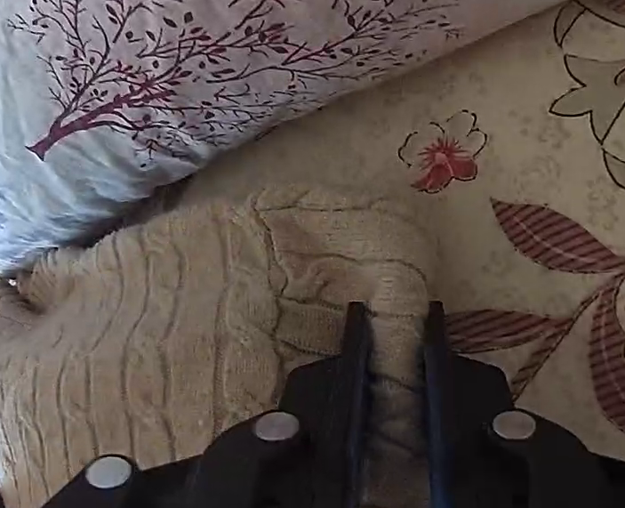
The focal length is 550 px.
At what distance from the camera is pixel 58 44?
4.76 inches

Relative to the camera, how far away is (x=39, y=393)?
166 mm

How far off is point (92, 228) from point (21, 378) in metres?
0.064

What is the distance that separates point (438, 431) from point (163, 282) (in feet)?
0.293

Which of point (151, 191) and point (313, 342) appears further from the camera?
point (151, 191)

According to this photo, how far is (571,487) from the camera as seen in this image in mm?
62

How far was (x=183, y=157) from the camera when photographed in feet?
0.536

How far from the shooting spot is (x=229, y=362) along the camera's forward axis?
4.70 inches

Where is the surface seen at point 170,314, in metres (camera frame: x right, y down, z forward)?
(-0.036, 0.016, 0.135)

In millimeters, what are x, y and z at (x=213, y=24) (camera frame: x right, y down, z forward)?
(-23, -49, 111)

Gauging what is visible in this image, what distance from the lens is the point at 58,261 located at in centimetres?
21.3

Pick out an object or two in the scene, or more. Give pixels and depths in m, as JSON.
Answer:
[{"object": "sweater", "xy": [132, 344], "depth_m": 0.138}]

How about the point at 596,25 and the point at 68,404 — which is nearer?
the point at 596,25

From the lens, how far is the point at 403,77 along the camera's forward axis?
152 mm

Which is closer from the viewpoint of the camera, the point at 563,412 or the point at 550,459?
the point at 550,459

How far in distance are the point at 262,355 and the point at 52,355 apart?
9.3cm

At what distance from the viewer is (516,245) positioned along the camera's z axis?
0.396 ft

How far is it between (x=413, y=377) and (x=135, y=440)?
71mm
